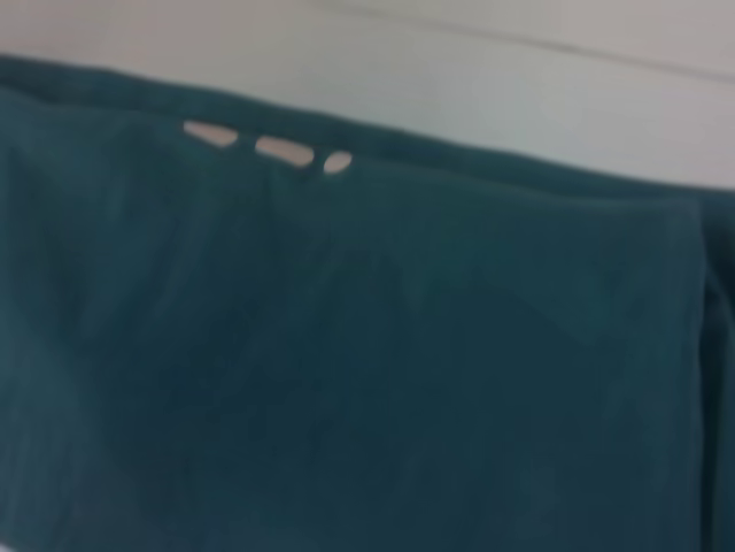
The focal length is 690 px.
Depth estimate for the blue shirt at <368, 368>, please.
About 0.282 m
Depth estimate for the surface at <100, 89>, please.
About 0.403 m
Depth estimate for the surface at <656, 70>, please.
About 0.336 m
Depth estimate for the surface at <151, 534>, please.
About 0.265 m
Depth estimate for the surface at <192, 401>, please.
About 0.289 m
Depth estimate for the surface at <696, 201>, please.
About 0.292 m
